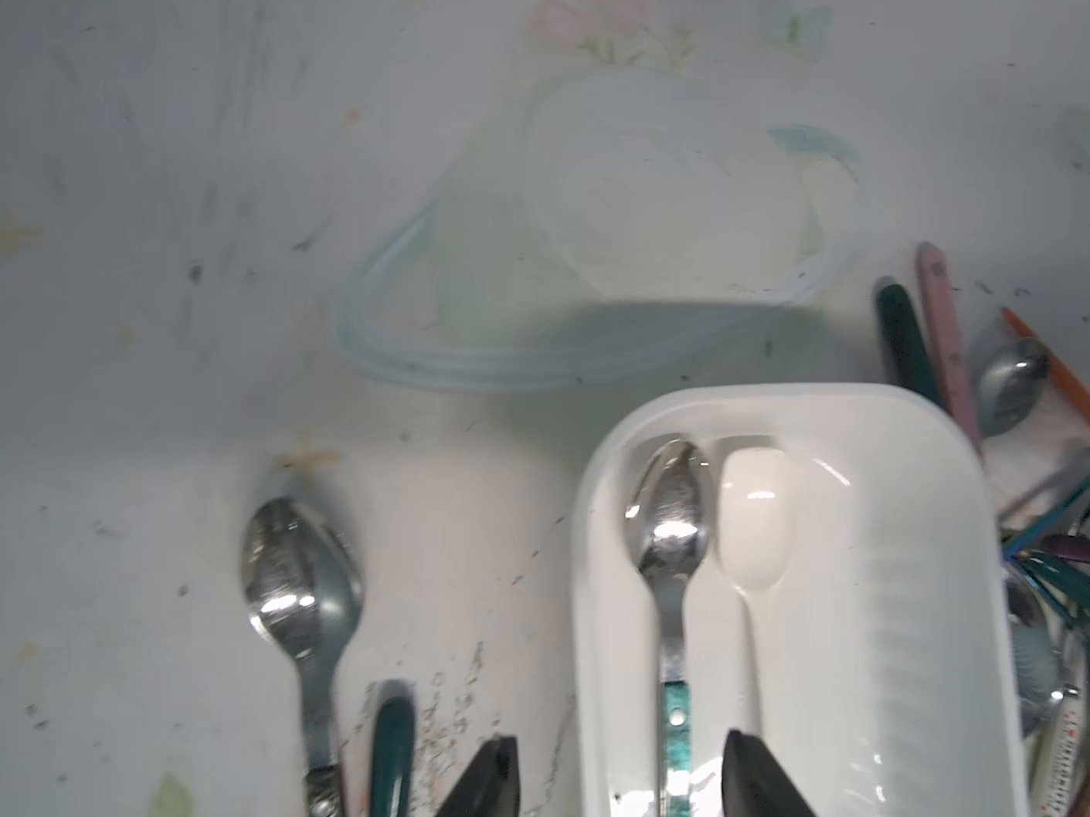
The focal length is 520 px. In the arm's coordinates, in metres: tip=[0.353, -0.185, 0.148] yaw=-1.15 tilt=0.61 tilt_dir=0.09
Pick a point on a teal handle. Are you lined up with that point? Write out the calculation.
Teal handle: at (388, 756)
Where the gripper would land if it went straight down: (553, 603)
Error right in the image ≈ -0.065 m
Error up in the image ≈ -0.051 m
Image right, in the arm's axes = (cos(yaw), sin(yaw)) = (cos(-1.15), sin(-1.15)) = (0.408, -0.913)
Image up, in the arm's axes = (-sin(yaw), cos(yaw)) = (0.913, 0.408)
Move = error right × image right + error up × image up = -0.065 × (0.408, -0.913) + (-0.051) × (0.913, 0.408) = (-0.073, 0.039) m
Target = tip + move = (0.353, -0.185) + (-0.073, 0.039) = (0.280, -0.146) m
Distance to move = √((-0.073)² + 0.039²) = 0.083 m
Lined up (within 0.02 m)? 0.083 ≥ 0.02, so no
